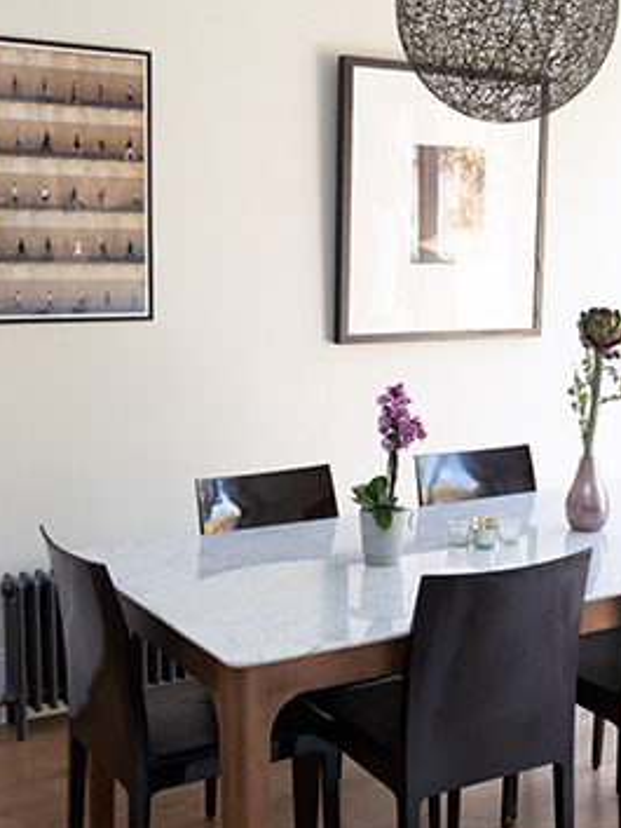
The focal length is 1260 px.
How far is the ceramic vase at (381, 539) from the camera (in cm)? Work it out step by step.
Endpoints: (394, 509), (394, 566)
Real size ~ 13.5 cm
Apparent size = 566 - 509 = 57 px
Distance from the camera = focal length * real size / apparent size = 1260 * 13.5 / 57 = 298.4 cm
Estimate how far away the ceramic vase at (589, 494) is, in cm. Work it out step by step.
Endpoints: (587, 455), (587, 533)
Real size ~ 20.7 cm
Apparent size = 533 - 455 = 78 px
Distance from the camera = focal length * real size / apparent size = 1260 * 20.7 / 78 = 334.4 cm
